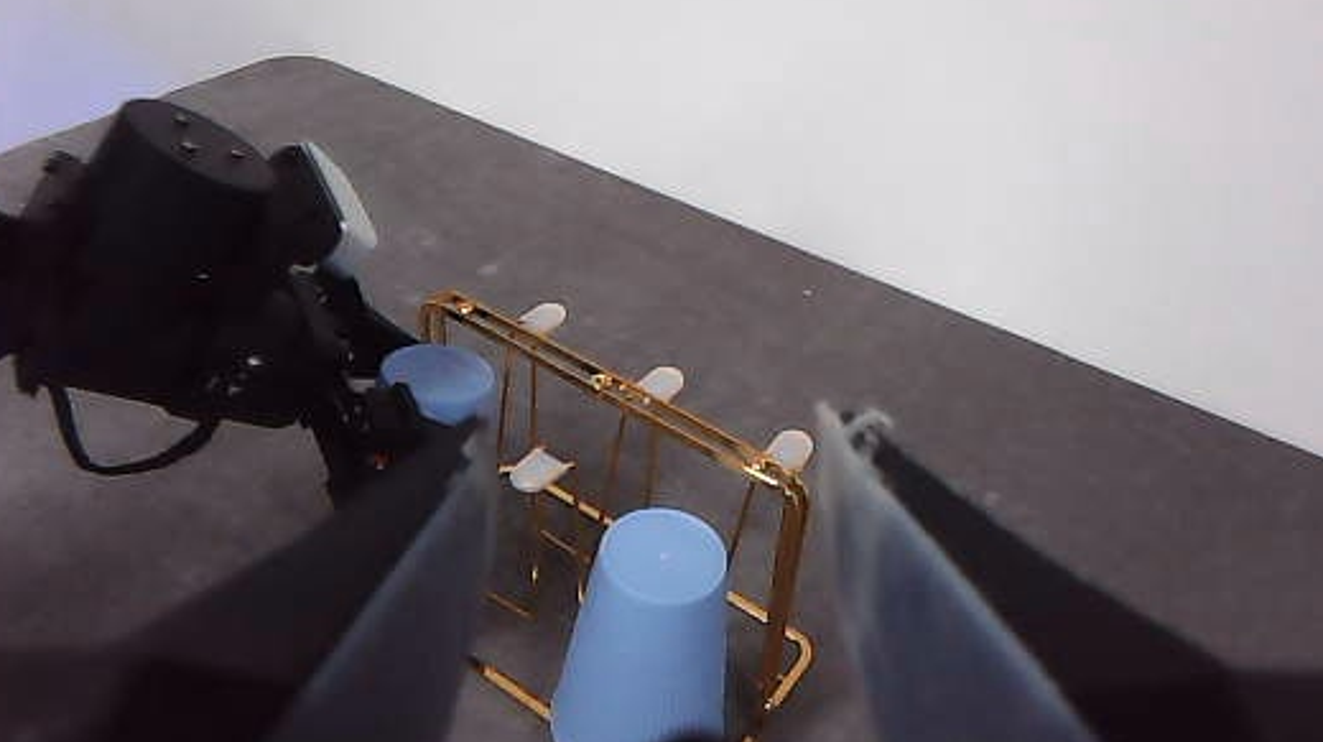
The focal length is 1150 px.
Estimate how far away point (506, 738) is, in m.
0.57
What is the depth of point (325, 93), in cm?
112.2
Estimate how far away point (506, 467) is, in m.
0.73
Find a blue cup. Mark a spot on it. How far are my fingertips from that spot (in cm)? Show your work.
Where the fingertips would meet: pixel (679, 442), depth ≈ 13.4 cm
Blue cup: pixel (646, 664), depth ≈ 48.3 cm
Ahead = object depth − fingertip depth = 48.3 − 13.4 = 34.9 cm
Right of the fingertips ≈ -1.4 cm
Down from the fingertips ≈ 16.0 cm
Total distance = √(ahead² + right² + down²) = √(34.9² + (-1.4)² + 16.0²) = 38.4 cm
